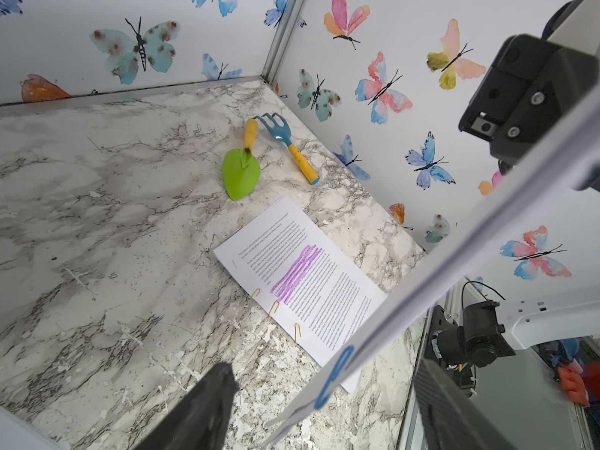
Who's farther from the camera here, pixel [288, 183] or pixel [495, 270]?
Answer: pixel [495, 270]
What's the depth of pixel [401, 249] in this frame? Use cm.
Answer: 64.6 cm
At what distance from the camera does pixel [260, 165] appear? Use cm.
Answer: 55.5 cm
How long would a straight line from pixel [282, 412] to pixel [495, 270] be? Use cm.
Answer: 69.3 cm
For this image, determine the depth of pixel [279, 287]. Use cm.
Answer: 42.3 cm
